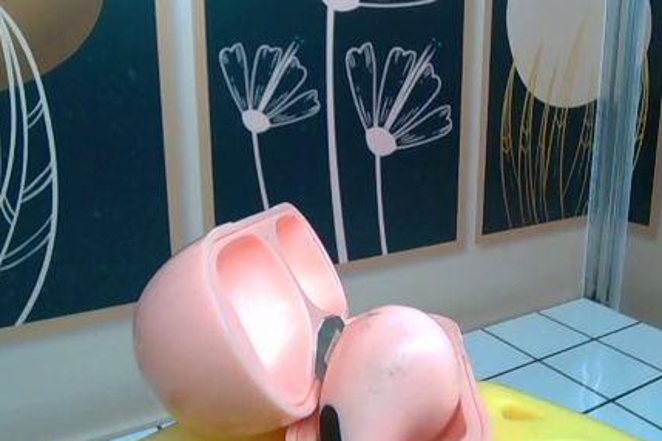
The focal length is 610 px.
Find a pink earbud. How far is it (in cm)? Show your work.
Position in the image: (388, 400)
Edge pixels: (323, 382), (459, 382)
Apparent span = 459 - 323 = 136 px
Real span: about 1.5 cm
Depth = focal length * real span / apparent span = 610 * 1.5 / 136 = 6.7 cm
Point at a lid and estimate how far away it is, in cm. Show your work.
Position in the image: (238, 324)
Edge pixels: (208, 235), (276, 427)
Apparent span = sqrt((276 - 208)^2 + (427 - 235)^2) = 204 px
Real span: about 2.2 cm
Depth = focal length * real span / apparent span = 610 * 2.2 / 204 = 6.6 cm
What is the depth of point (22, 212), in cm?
50.8
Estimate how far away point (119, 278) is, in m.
0.560
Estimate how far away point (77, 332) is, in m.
0.549
